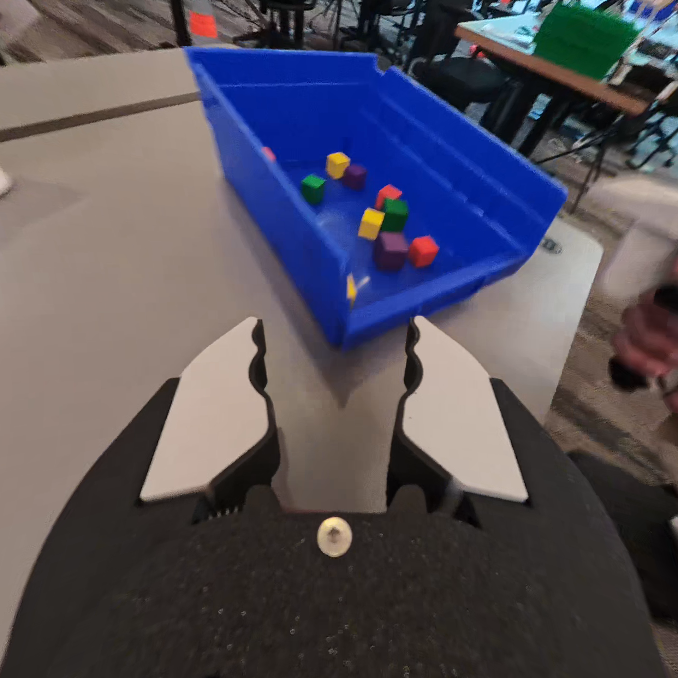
The image puts the grey table near (110,256) at a depth of 9.6 in.
The surface at (244,61) sits deeper in the scene than the surface at (356,533), by 8.8 in.
A straight line from the grey table near (110,256) to the blue box near (477,172) would be 13.5 in long.
Seen from the camera, the blue box near (477,172) lies at a depth of 10.7 in.
The camera depth at the surface at (657,107) is 92.7 in.
From the viewpoint of this photo, the surface at (214,205) is 11.9 in away.
